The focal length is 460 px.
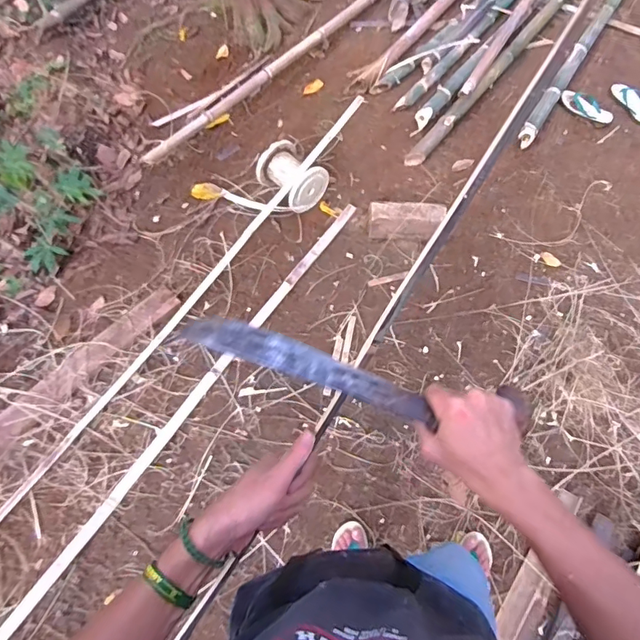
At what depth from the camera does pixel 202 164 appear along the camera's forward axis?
196.1 cm

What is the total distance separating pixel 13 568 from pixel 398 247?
1523 millimetres

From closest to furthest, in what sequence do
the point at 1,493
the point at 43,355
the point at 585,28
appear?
the point at 1,493 < the point at 43,355 < the point at 585,28

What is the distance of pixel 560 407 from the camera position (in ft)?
4.581

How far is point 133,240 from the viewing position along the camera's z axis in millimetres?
1861

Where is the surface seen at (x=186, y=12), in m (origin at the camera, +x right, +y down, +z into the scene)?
(-0.636, -1.513, 2.294)

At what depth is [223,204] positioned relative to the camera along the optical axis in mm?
1844

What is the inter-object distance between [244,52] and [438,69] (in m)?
0.902

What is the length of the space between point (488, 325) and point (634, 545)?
77.5 centimetres

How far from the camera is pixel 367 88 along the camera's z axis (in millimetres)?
1975

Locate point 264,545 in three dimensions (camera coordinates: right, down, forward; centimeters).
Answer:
(-14.6, 64.3, 138.4)

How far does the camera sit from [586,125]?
1862mm

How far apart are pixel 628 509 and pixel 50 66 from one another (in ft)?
9.581

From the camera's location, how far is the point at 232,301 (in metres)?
1.672

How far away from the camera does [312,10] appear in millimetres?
2224

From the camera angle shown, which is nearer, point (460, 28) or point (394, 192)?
point (394, 192)

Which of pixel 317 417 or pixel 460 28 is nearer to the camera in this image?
pixel 317 417

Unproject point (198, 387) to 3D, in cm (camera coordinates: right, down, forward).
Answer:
(-38.0, 21.5, 157.8)

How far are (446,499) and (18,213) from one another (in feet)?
6.348

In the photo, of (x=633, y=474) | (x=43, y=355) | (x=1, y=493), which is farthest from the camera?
(x=43, y=355)

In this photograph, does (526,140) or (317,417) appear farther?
(526,140)

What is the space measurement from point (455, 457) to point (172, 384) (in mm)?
1301

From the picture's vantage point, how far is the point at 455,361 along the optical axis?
1546 millimetres
